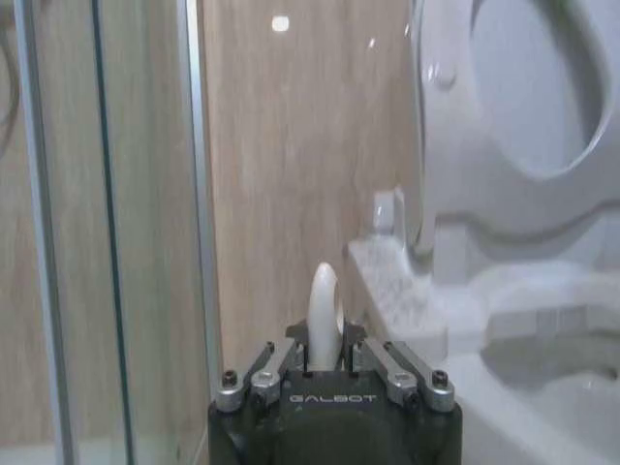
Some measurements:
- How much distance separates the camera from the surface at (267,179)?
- Roughly 755 millimeters.
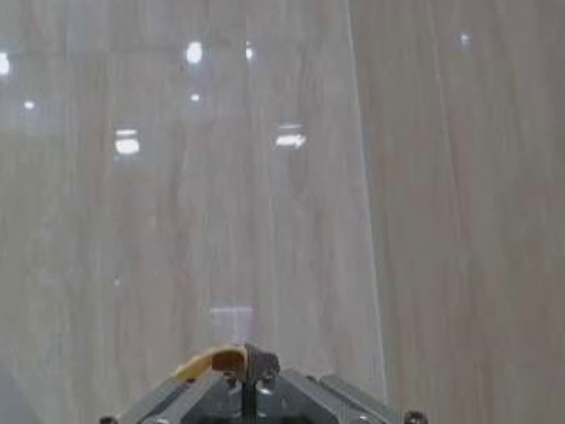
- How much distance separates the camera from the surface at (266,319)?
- Roughly 703 millimeters.
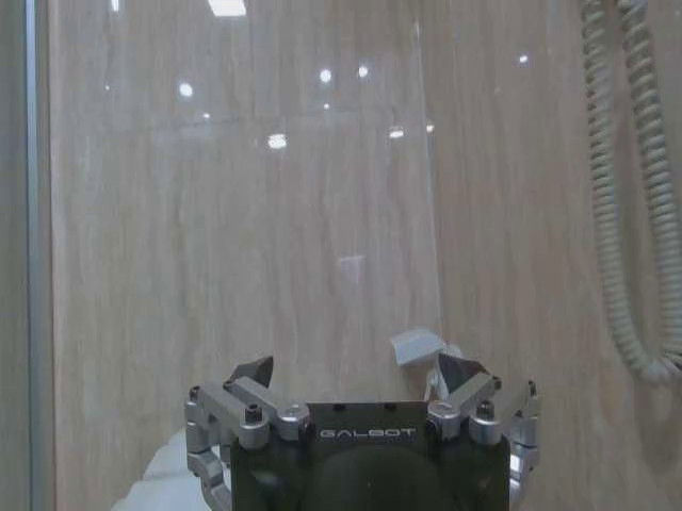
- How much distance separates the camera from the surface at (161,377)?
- Roughly 709 millimeters.
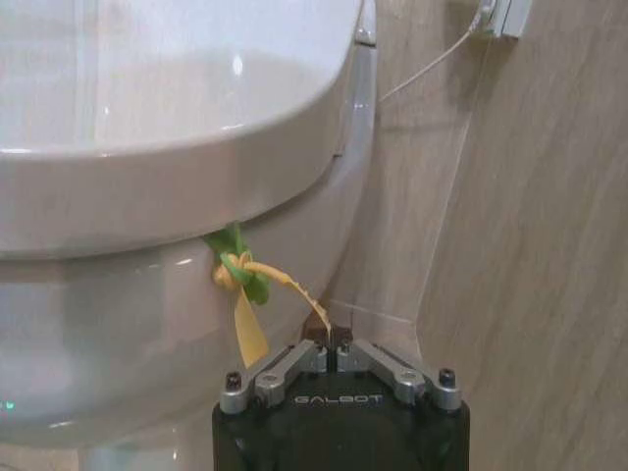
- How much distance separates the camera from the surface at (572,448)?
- Roughly 308 millimeters.
